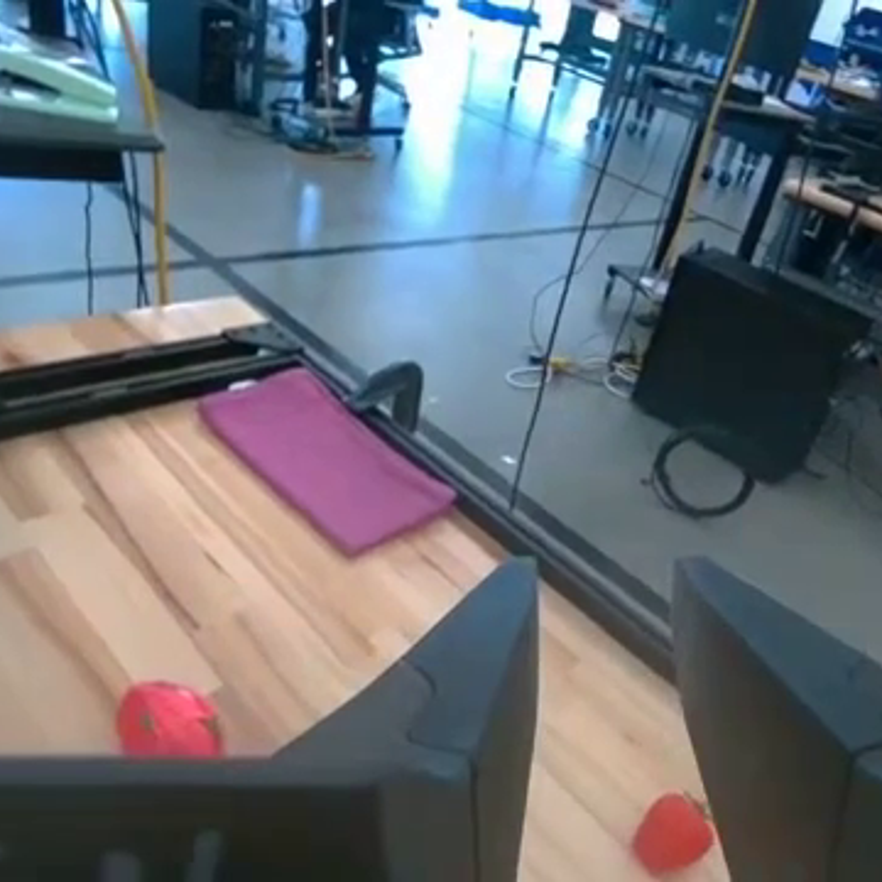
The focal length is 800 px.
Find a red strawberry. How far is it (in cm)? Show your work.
Position in the image: (167, 723)
Opposite edges: (116, 719), (216, 719)
Apparent span = 216 − 116 = 100 px
Physical span ≈ 5.2 cm
Depth = focal length × physical span ÷ apparent span = 800 × 5.2 ÷ 100 = 41.6 cm
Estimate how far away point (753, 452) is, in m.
2.628
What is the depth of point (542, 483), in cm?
231.7
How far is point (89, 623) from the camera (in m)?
0.505
